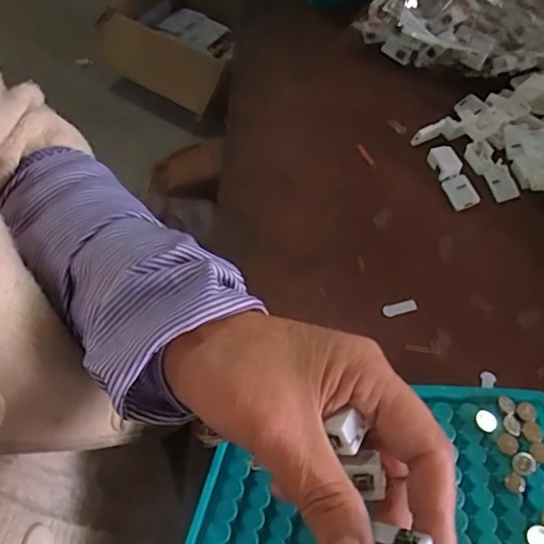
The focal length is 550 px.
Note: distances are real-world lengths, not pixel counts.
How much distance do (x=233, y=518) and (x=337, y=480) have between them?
12.4 cm

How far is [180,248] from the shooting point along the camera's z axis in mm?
253

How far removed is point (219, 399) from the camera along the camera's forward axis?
8.55 inches

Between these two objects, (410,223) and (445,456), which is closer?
(445,456)

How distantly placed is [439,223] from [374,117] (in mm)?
118

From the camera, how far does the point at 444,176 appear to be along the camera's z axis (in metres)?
0.432

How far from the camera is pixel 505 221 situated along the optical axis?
0.422m

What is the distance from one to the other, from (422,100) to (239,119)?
0.536ft

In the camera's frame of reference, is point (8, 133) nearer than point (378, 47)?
Yes

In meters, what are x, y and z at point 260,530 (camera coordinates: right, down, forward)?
(-0.006, 0.141, 0.299)

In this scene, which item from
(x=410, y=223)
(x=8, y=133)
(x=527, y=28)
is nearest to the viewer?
(x=8, y=133)

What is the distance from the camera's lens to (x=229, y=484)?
0.310m

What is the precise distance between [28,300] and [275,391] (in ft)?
0.406

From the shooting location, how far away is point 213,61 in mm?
1437

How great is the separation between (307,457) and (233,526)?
12.3 cm

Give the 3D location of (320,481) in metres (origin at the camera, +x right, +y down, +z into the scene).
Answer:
(0.018, 0.077, 0.201)

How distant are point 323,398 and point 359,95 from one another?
0.352m

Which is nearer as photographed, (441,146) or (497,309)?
(497,309)

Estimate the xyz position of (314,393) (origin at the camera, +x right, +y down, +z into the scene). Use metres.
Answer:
(0.017, 0.047, 0.213)

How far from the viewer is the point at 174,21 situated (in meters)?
1.691

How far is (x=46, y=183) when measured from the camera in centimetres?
31.3

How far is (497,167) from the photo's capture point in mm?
438

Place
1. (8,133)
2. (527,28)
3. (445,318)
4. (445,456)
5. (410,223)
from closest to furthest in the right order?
(445,456)
(8,133)
(445,318)
(410,223)
(527,28)
